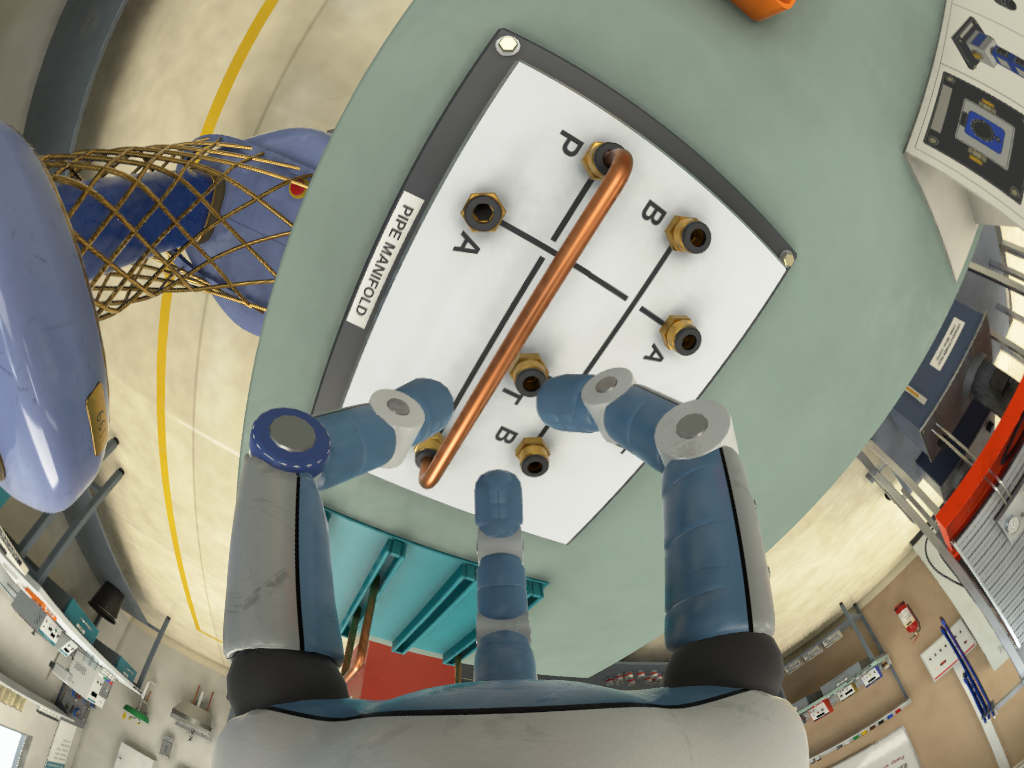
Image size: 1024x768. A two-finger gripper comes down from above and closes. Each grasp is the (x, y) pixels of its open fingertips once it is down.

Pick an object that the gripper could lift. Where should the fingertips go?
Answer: [[497, 456], [567, 445]]

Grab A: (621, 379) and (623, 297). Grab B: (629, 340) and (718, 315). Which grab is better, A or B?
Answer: B

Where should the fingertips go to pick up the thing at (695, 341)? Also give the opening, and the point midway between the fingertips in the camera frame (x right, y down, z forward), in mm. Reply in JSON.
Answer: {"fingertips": [[651, 360], [698, 302]], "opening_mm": 42, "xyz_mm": [89, -28, 198]}

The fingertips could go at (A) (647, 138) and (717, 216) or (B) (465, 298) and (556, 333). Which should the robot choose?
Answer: B

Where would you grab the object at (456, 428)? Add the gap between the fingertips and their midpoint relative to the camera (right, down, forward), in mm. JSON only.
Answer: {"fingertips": [[483, 300], [541, 329]], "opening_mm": 31, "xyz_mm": [0, -32, 178]}

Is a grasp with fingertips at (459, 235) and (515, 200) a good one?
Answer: Yes

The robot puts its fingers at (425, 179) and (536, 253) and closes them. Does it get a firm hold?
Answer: No

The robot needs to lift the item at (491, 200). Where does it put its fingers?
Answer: [[453, 265], [517, 159]]

